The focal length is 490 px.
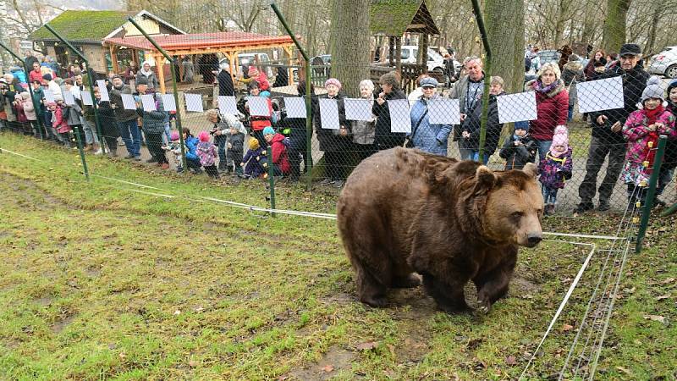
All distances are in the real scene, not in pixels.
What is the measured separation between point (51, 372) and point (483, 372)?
3.67 m

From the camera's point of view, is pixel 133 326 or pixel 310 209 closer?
pixel 133 326

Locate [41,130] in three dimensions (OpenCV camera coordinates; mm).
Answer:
(-9009, -1807, 14797)

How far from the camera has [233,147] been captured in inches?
395

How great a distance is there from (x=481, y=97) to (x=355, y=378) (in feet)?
16.5

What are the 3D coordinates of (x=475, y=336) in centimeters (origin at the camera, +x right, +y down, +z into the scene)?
(119, 127, 425)

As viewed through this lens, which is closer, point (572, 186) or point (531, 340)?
point (531, 340)

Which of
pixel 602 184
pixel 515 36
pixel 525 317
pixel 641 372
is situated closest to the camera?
pixel 641 372

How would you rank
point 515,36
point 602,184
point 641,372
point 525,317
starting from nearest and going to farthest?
point 641,372, point 525,317, point 602,184, point 515,36

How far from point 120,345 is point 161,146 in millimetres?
7623

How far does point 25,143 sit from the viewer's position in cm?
1475

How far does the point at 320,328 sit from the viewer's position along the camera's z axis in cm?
454

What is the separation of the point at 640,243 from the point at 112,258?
6607mm

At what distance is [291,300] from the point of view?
5.24 m

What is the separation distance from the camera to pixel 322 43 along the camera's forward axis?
87.4ft

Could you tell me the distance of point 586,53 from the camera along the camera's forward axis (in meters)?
18.9

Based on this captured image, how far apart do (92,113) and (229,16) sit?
23074mm

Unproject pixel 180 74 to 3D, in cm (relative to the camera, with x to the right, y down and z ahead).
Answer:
(-924, -681, 2861)

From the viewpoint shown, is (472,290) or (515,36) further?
(515,36)

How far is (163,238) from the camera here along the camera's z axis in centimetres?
746

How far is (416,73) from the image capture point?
19781 mm

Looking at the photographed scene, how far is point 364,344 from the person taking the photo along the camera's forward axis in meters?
4.24

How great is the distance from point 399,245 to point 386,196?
19.1 inches
